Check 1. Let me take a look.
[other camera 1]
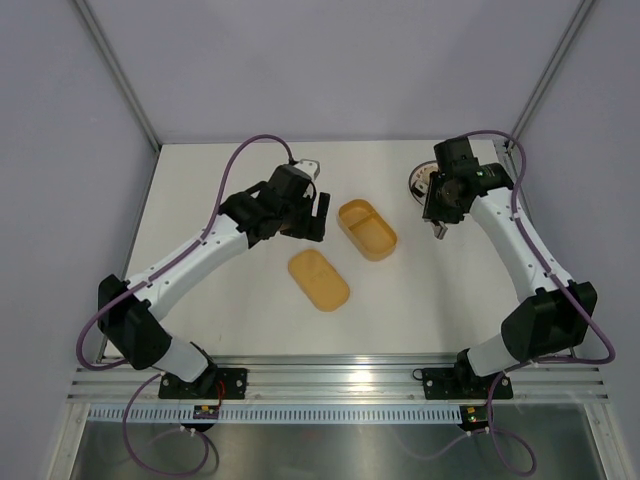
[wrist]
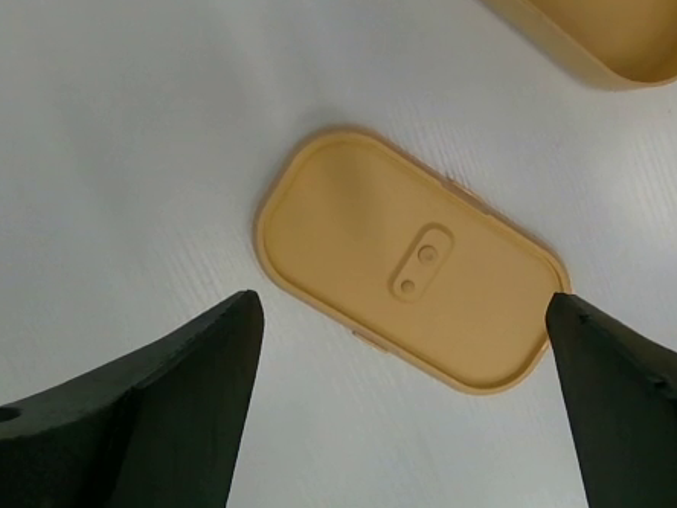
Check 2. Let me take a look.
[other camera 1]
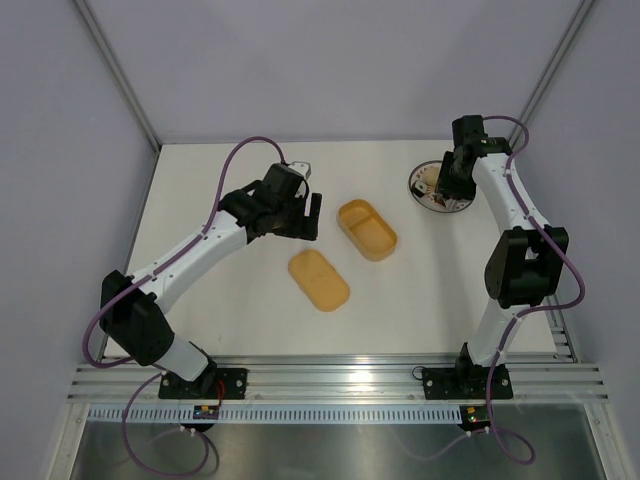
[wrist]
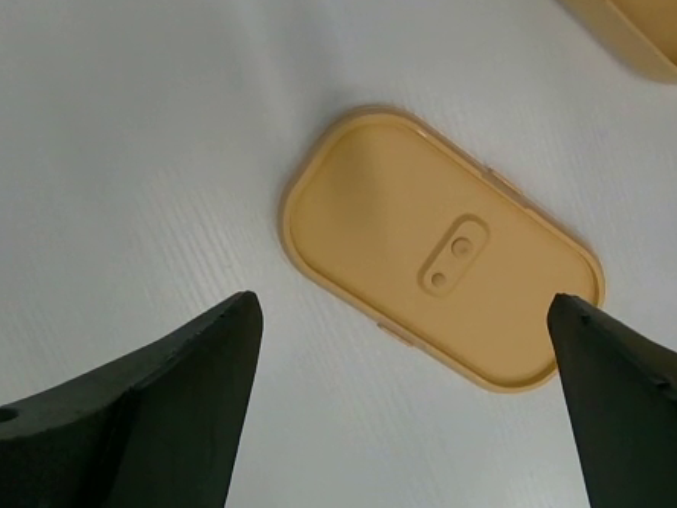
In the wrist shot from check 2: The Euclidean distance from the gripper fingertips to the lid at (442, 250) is 0.170 m.
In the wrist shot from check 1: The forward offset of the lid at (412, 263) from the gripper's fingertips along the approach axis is 0.123 m.
